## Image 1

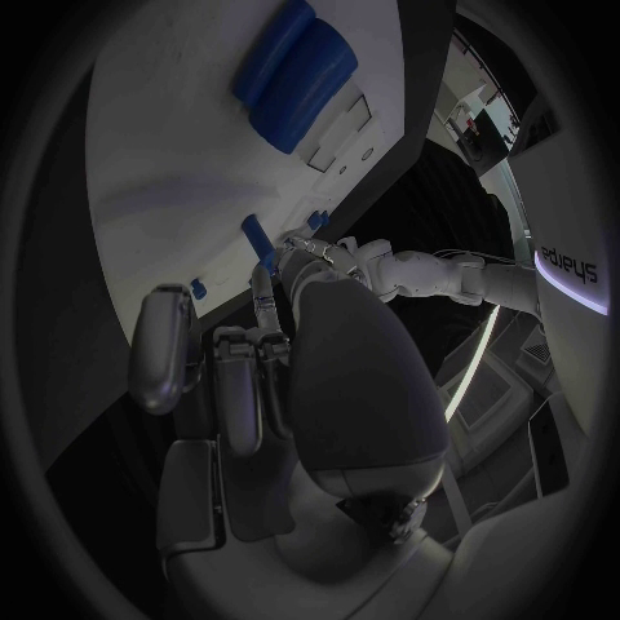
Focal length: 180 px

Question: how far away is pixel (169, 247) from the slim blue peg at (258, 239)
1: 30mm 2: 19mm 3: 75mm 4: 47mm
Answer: 3: 75mm

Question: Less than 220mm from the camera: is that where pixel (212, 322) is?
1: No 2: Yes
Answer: 1: No

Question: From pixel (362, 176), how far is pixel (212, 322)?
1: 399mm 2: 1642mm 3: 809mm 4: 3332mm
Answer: 1: 399mm

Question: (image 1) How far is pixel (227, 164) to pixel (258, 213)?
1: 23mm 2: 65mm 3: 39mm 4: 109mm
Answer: 2: 65mm

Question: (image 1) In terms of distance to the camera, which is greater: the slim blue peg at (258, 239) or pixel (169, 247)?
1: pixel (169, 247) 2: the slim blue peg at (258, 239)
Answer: 2: the slim blue peg at (258, 239)

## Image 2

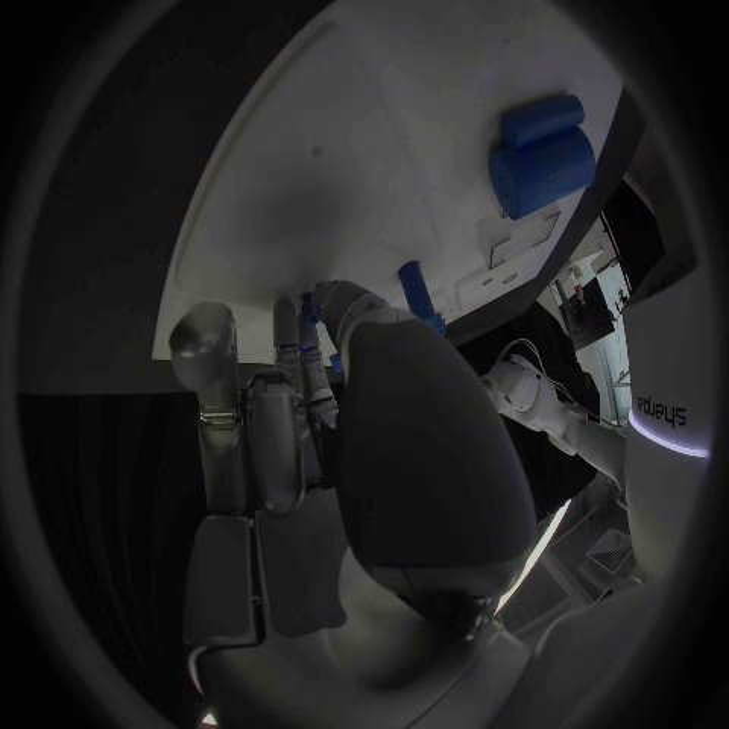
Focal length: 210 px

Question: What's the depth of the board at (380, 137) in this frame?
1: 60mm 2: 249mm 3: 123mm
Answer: 1: 60mm

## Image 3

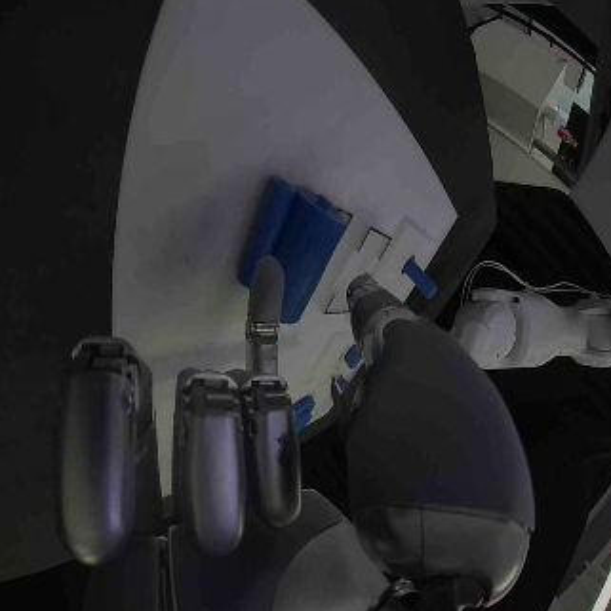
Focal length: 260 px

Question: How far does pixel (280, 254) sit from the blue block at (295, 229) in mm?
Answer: 14mm

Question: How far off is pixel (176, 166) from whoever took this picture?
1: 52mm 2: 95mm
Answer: 2: 95mm

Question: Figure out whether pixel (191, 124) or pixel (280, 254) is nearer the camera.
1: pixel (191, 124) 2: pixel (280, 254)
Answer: 1: pixel (191, 124)

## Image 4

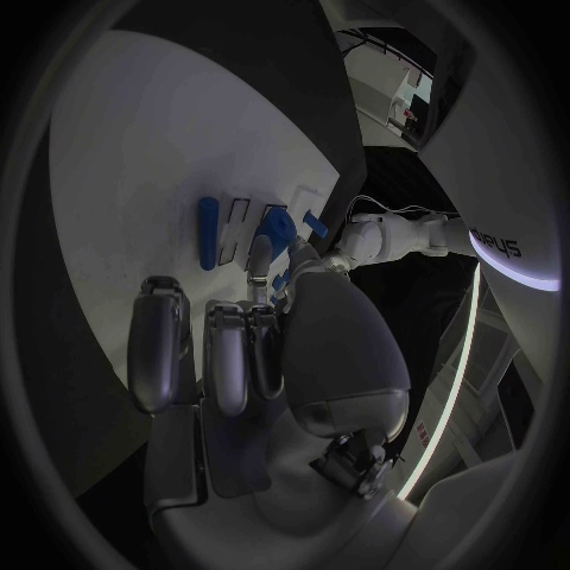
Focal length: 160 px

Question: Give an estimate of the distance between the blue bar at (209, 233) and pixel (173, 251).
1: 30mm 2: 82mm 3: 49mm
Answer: 1: 30mm

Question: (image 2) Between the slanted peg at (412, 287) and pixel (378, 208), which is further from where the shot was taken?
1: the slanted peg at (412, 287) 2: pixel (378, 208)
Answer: 1: the slanted peg at (412, 287)

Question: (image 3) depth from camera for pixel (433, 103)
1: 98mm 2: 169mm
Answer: 2: 169mm

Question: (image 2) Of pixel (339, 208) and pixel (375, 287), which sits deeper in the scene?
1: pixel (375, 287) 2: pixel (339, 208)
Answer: 1: pixel (375, 287)

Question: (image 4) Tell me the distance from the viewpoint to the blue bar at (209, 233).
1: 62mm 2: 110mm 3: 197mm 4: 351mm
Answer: 2: 110mm

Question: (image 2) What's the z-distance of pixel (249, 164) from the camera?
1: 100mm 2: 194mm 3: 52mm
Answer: 3: 52mm

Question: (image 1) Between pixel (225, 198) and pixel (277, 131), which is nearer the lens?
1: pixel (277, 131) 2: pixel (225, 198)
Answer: 1: pixel (277, 131)

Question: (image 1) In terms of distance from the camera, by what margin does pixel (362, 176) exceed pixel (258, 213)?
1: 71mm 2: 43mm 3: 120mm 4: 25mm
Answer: 3: 120mm

